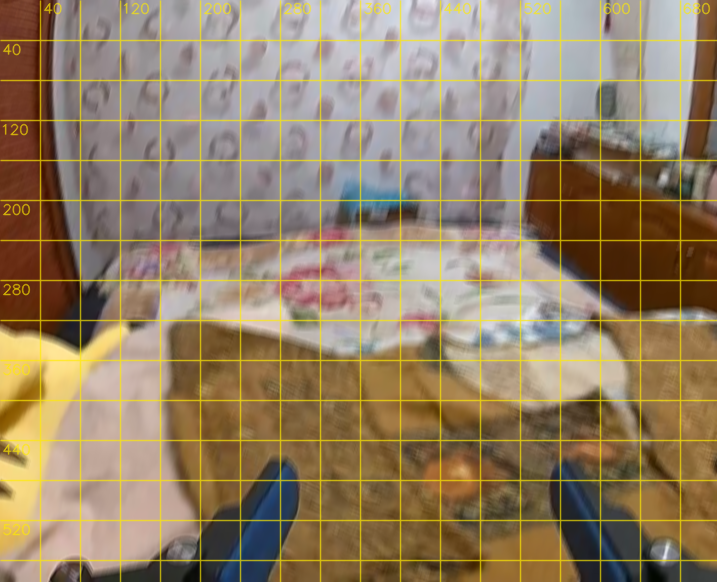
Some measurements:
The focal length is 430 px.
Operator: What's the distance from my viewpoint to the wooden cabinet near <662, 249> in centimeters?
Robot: 130.4
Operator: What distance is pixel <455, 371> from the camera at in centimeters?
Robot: 31.4
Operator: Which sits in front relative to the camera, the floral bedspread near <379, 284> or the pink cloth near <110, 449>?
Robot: pink cloth
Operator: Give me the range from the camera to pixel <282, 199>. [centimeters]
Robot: 197.4
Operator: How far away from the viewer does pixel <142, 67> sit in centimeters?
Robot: 157.6
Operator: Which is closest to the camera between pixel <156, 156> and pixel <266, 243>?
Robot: pixel <266, 243>
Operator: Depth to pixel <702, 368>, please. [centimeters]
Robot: 31.2
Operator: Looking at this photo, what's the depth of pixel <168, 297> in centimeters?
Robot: 101.7
